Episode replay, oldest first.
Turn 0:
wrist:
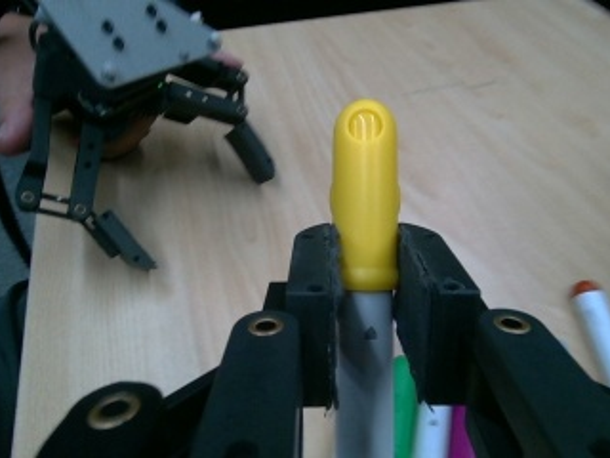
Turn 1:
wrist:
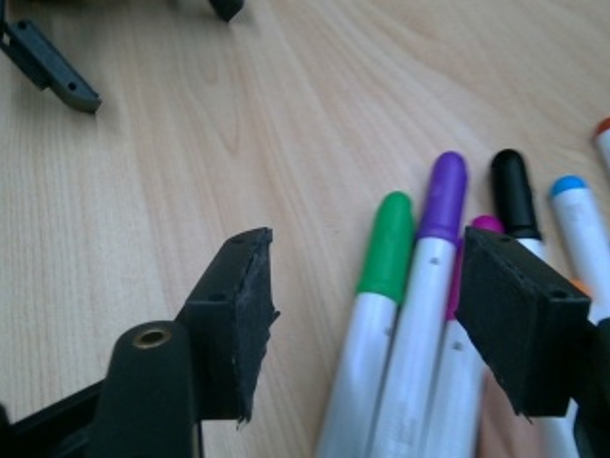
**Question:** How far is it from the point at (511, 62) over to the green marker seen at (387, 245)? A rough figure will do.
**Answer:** 6in.

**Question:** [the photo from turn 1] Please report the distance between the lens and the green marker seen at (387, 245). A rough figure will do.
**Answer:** 6in.

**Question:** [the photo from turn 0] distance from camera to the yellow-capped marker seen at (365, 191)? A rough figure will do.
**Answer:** 4in.

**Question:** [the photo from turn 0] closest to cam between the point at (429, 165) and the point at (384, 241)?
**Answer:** The point at (384, 241).

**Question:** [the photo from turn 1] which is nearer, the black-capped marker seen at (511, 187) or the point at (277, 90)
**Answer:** The black-capped marker seen at (511, 187).

